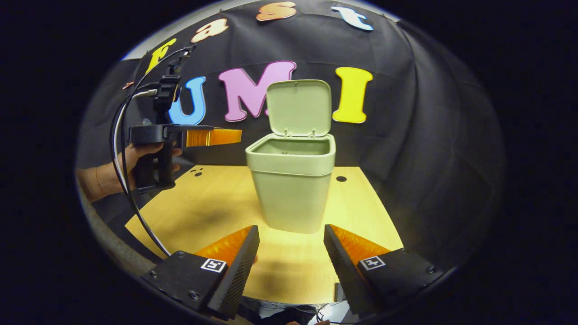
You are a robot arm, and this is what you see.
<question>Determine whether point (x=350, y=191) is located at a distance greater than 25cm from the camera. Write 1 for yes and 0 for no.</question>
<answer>1</answer>
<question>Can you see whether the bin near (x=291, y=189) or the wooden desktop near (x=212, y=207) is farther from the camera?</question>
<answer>The wooden desktop.</answer>
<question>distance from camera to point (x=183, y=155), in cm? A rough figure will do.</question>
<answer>About 85cm.</answer>
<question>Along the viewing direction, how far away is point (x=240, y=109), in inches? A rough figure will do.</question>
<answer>About 23in.</answer>
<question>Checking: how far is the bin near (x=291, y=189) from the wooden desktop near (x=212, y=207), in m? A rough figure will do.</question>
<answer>About 0.40m.</answer>
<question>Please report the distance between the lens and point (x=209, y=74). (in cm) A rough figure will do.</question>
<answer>About 48cm.</answer>
